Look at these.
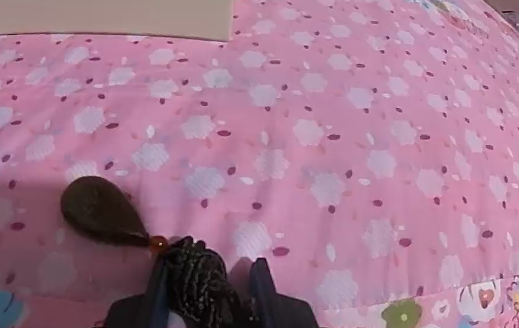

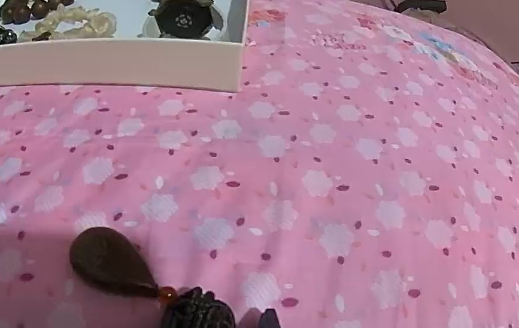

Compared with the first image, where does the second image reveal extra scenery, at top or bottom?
top

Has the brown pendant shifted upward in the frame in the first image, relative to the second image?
yes

